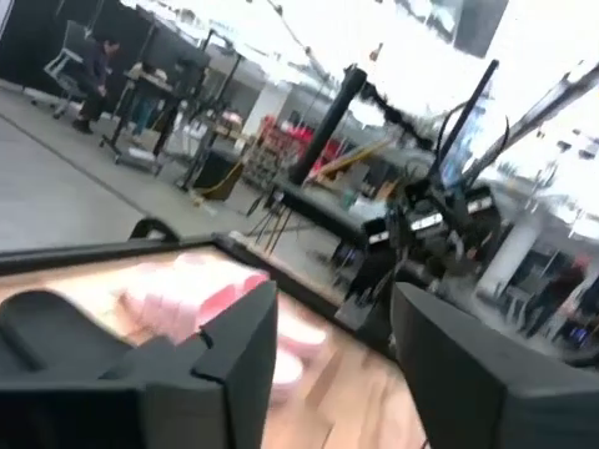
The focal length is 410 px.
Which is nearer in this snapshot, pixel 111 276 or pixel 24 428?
pixel 24 428

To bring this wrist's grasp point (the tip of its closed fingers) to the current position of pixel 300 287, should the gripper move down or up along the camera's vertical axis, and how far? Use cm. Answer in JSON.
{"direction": "down", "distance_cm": 10.1}

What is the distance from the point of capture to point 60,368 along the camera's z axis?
0.30 m

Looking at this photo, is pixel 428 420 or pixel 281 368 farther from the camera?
pixel 281 368

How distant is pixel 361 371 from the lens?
1.961 ft

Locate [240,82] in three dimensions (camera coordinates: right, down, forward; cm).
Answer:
(-59.2, -141.2, 402.4)

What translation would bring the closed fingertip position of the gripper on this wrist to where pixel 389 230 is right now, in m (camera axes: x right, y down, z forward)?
(0.122, -0.011, 0.483)

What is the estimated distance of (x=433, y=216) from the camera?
1.843 ft

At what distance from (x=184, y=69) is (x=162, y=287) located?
3838 millimetres

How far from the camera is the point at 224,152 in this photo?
375.6 cm

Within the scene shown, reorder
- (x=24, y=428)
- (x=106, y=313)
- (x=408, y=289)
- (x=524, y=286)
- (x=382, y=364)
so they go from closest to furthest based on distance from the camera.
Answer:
(x=24, y=428) < (x=408, y=289) < (x=106, y=313) < (x=382, y=364) < (x=524, y=286)

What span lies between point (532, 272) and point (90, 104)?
443.8cm

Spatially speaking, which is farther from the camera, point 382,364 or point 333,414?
point 382,364

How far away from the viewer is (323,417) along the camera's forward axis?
448 millimetres

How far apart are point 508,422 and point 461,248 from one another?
56.1cm

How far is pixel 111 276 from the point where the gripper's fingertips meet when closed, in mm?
462

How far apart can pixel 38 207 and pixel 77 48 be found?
2.15 m

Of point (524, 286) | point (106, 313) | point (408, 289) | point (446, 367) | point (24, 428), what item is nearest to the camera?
point (24, 428)

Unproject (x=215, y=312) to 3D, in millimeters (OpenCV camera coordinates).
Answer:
(-100, 104, 477)

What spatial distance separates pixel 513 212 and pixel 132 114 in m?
3.68

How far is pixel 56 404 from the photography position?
35 millimetres

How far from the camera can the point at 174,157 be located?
392.6cm

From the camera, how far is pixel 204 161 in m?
3.78

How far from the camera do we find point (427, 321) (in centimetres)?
8.1

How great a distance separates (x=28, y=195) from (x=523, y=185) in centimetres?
382.4

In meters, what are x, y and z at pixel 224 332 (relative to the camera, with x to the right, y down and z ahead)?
(-0.014, 0.020, 0.073)

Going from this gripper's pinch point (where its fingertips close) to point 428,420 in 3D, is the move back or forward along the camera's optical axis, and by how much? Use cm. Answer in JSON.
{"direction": "back", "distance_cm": 2.7}
